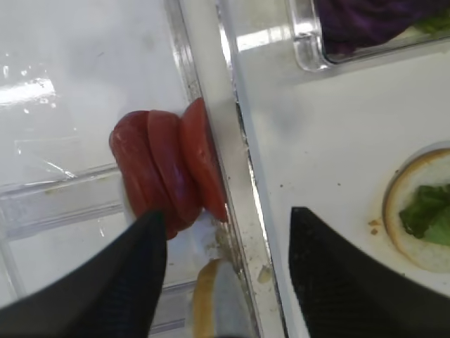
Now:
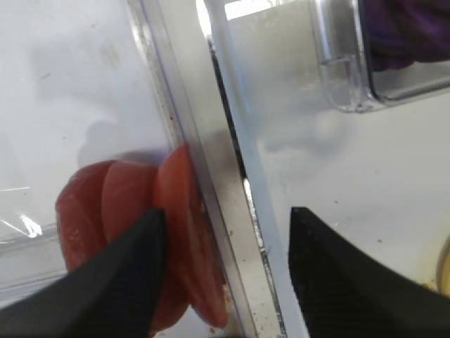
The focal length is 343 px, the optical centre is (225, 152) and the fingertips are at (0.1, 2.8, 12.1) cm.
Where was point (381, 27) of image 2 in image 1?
[330, 21]
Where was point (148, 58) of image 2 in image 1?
[175, 43]
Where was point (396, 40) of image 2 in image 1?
[340, 30]
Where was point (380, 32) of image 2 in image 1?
[330, 24]
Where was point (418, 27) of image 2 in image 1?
[354, 22]
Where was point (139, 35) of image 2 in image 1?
[170, 27]
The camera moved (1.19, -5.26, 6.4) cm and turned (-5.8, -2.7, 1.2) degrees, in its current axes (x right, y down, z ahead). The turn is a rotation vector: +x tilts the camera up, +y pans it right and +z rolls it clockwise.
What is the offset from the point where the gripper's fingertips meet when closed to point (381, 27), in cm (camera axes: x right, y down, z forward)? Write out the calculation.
Match in image 1: (330, 21)
Lens distortion: small
With the camera's turn undone = (330, 21) rotated by (5.8, 2.7, -1.2) degrees = (350, -26)
Disparity in y = -26 − 27 = -53 px
Pixels from centre = -26 − 152 = -178 px
Depth = (focal length × move down − pixels from centre × move ahead) / disparity = (343 × (-5.26) − (-178) × 6.4) / (-53) = (-1804.18 − (-1139.2)) / (-53) = -664.98 / (-53) = 12.5 cm
Right of the camera = (x − centre x) × depth / focal length = (381 − 225) × 12.5 / 343 = 5.7 cm
Down from the camera = (y − centre y) × depth / focal length = (27 − 152) × 12.5 / 343 = -4.6 cm
From the fingertips = (right, down, depth) − fingertips = (5.7, -4.6, 12.5) − (0.1, 2.8, 12.1) = (5.6, -7.4, 0.4) cm
If I closed now, would that point be between the fingertips? no
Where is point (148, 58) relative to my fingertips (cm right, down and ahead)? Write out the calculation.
Match in image 1: (175, 43)
Lens distortion: small
With the camera's turn undone = (175, 43) rotated by (5.8, 2.7, -1.2) degrees = (187, 5)
Disparity in y = 5 − 58 = -53 px
Pixels from centre = 5 − 152 = -147 px
Depth = (focal length × move down − pixels from centre × move ahead) / disparity = (343 × (-5.26) − (-147) × 6.4) / (-53) = (-1804.18 − (-940.8)) / (-53) = -863.38 / (-53) = 16.3 cm
Right of the camera = (x − centre x) × depth / focal length = (148 − 225) × 16.3 / 343 = -3.7 cm
Down from the camera = (y − centre y) × depth / focal length = (58 − 152) × 16.3 / 343 = -4.5 cm
From the fingertips = (right, down, depth) − fingertips = (-3.7, -4.5, 16.3) − (0.1, 2.8, 12.1) = (-3.8, -7.3, 4.2) cm
If I closed now, would that point be between the fingertips? no
